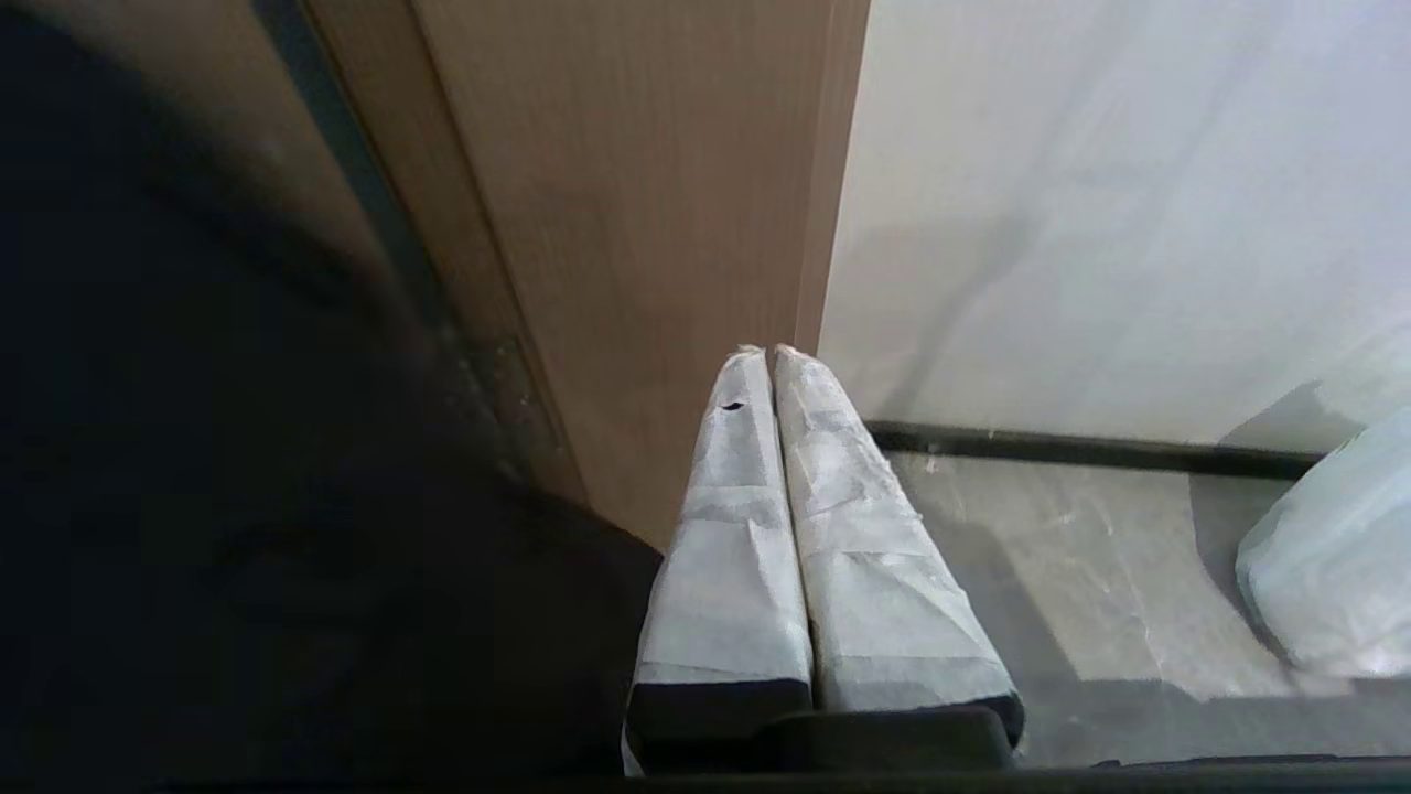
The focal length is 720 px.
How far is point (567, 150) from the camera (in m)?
0.349
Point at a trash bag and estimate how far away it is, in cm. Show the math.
Position in the image: (1334, 562)
Opposite edges: (1322, 460), (1322, 675)
Size in pixels = 675 - 460 = 215 px
Physical size: about 20.4 cm
Depth = focal length * physical size / size in pixels = 720 * 20.4 / 215 = 68.3 cm
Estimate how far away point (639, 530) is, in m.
0.737
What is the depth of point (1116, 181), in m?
0.528
